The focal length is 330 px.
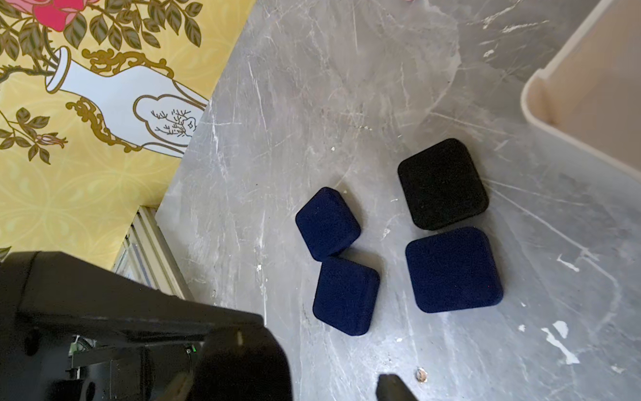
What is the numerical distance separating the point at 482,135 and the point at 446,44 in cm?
9.0

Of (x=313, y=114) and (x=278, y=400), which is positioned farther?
(x=313, y=114)

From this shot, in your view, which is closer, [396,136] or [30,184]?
[396,136]

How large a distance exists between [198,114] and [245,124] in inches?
7.40

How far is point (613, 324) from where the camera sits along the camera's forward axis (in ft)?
0.723

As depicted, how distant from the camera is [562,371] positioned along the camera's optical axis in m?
0.229

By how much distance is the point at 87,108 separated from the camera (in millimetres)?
467

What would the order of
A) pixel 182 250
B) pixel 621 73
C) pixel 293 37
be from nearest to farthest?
pixel 621 73 → pixel 293 37 → pixel 182 250

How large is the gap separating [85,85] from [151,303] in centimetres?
49.1

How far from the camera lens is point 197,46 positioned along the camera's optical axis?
53.5 cm

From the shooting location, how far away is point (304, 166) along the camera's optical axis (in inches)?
15.21

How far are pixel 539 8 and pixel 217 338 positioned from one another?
0.322 m

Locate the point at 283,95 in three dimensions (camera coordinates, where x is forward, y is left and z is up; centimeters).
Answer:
(42.8, 5.1, 12.9)

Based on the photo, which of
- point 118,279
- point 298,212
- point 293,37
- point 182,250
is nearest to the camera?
point 118,279

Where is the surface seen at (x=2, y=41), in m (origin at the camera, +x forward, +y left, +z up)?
(0.370, 0.404, 0.189)

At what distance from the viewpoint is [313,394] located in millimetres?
326

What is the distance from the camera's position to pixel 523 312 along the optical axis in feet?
0.808

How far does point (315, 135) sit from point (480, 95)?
16.7cm

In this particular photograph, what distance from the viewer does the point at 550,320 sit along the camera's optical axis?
237mm

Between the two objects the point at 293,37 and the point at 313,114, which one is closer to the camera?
the point at 313,114

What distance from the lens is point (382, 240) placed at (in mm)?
315

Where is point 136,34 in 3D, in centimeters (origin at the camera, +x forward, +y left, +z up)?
(46.6, 28.0, 23.6)

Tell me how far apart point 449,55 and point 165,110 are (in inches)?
18.01
